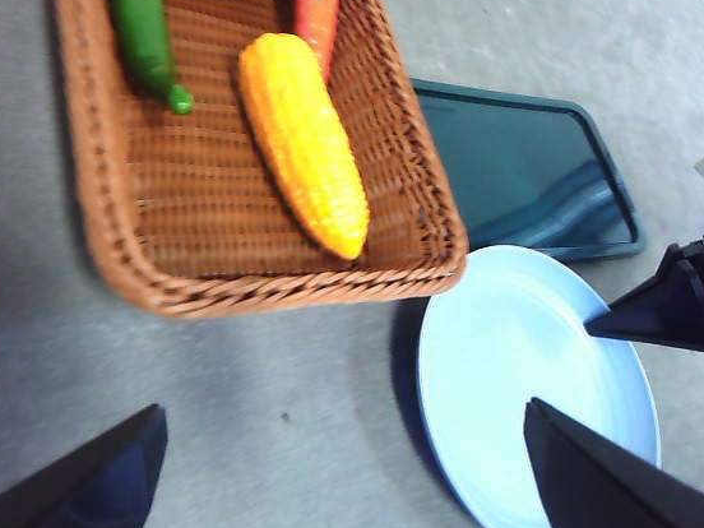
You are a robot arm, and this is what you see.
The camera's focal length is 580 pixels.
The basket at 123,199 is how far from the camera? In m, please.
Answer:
That's 0.241m.
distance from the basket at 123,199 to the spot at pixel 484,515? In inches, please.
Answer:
My estimate is 9.6in.
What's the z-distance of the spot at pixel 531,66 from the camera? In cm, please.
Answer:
58.6cm.
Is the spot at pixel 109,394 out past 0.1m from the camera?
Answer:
Yes.
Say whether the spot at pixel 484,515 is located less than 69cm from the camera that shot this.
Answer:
Yes.
